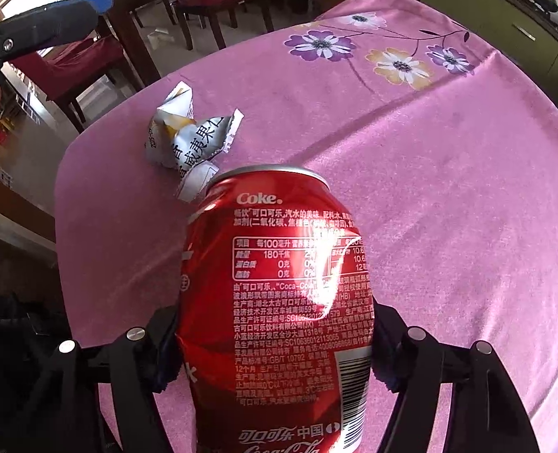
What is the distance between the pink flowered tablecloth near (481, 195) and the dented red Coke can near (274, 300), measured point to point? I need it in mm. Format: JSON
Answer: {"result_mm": 166}
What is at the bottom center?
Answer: A red Coke can
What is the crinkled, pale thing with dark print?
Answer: A crumpled wrapper
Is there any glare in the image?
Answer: Yes, on the shiny metal
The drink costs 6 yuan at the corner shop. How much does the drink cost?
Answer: The drink costs 6 yuan.
